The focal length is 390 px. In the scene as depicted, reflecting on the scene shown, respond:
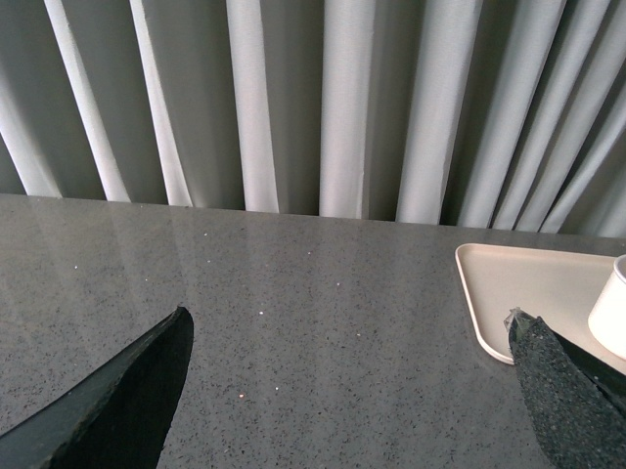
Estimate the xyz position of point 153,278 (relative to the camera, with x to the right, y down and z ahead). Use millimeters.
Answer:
(-208, 51, 510)

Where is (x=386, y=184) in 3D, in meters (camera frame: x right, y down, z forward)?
(0.125, -0.094, 0.652)

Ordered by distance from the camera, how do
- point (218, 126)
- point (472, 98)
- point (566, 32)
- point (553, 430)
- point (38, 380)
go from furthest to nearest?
point (218, 126) > point (472, 98) > point (566, 32) > point (38, 380) > point (553, 430)

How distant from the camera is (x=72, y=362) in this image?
39.0cm

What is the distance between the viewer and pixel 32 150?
0.65 m

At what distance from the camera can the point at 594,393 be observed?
71 millimetres

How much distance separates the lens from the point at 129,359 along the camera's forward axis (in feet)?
0.25

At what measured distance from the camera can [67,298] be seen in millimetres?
474

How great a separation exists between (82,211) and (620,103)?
2.720 feet

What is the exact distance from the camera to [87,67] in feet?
1.82

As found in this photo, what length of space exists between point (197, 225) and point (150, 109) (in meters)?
0.20

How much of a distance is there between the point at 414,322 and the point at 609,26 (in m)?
0.41

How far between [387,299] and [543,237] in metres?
0.32

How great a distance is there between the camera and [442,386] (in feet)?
1.22

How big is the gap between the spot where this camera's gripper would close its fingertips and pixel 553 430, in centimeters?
5.0

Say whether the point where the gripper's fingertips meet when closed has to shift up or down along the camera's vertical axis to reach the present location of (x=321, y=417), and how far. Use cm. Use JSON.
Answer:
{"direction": "down", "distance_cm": 13.5}

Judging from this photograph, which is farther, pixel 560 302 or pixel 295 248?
pixel 295 248

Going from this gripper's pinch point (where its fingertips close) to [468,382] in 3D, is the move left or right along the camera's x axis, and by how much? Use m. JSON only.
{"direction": "right", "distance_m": 0.142}

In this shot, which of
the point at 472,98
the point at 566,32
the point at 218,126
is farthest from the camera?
the point at 218,126

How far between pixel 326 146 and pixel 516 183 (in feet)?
0.97

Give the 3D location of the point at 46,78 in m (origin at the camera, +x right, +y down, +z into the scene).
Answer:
(-0.424, -0.258, 0.616)

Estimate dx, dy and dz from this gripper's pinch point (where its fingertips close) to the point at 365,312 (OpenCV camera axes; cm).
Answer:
(5.4, 6.4, 35.9)

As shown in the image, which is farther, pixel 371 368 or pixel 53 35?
pixel 53 35

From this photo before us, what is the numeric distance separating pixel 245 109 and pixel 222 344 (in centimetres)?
34.0

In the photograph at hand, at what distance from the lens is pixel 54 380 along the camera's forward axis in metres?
0.37

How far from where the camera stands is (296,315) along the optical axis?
45.4 centimetres

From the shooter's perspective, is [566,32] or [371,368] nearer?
[371,368]
